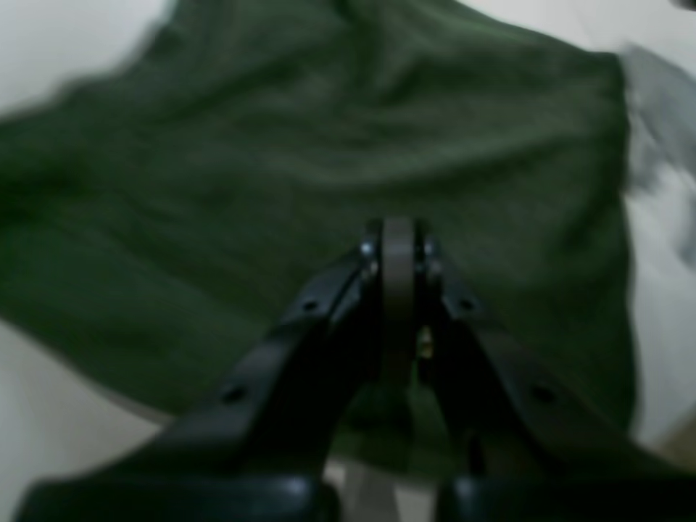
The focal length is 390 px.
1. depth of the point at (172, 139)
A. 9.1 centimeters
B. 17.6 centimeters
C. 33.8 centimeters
B. 17.6 centimeters
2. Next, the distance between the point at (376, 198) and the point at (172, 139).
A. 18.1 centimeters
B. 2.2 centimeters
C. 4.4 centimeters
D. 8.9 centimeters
D. 8.9 centimeters
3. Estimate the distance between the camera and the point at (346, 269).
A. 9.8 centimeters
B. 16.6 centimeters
A. 9.8 centimeters
